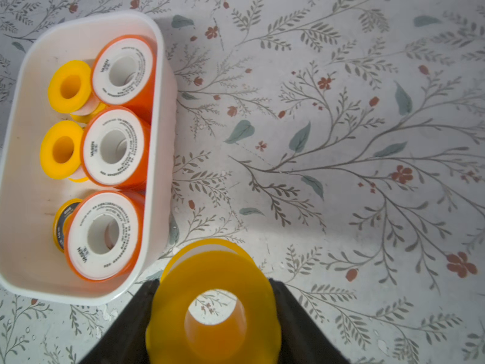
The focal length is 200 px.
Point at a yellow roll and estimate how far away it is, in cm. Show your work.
Pixel: (244, 340)
Opposite edges: (152, 301), (275, 301)
Size in pixels = 275 - 152 = 123 px
Physical size ≈ 4.9 cm
Depth = focal length · physical size / size in pixels = 200 · 4.9 / 123 = 8.0 cm
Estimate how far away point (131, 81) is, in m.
0.198
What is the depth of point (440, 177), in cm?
17.5
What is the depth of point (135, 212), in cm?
17.6
